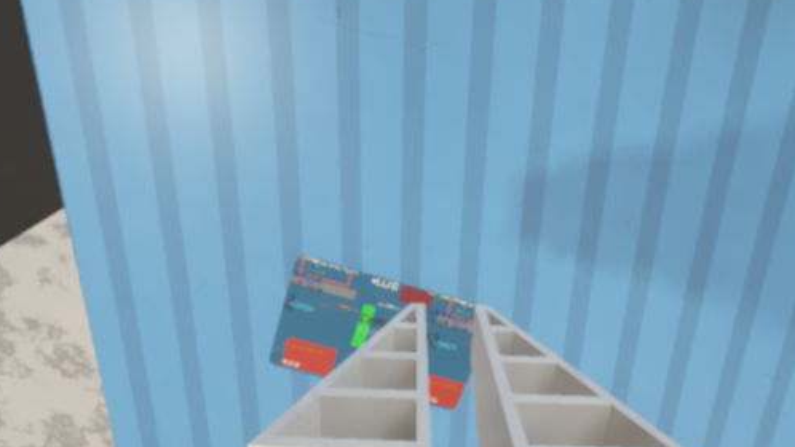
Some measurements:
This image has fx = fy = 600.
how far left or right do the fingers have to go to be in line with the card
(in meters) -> 0.034 m to the left.
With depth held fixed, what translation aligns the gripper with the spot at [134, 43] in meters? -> 0.107 m to the left, then 0.058 m up.
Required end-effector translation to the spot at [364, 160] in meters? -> 0.028 m to the left, then 0.015 m up, then 0.095 m forward.
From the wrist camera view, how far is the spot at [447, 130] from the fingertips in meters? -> 0.100 m.
